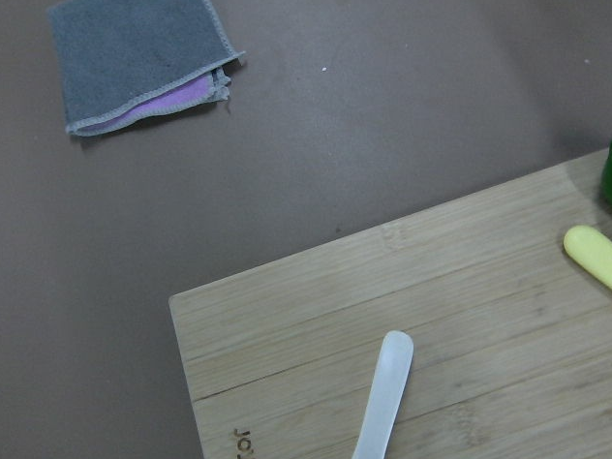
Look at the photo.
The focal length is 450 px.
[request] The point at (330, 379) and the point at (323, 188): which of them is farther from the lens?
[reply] point at (323, 188)
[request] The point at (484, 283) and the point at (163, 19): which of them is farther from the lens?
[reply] point at (163, 19)
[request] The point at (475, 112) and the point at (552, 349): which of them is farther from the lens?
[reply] point at (475, 112)
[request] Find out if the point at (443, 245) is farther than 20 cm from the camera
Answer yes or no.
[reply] Yes.
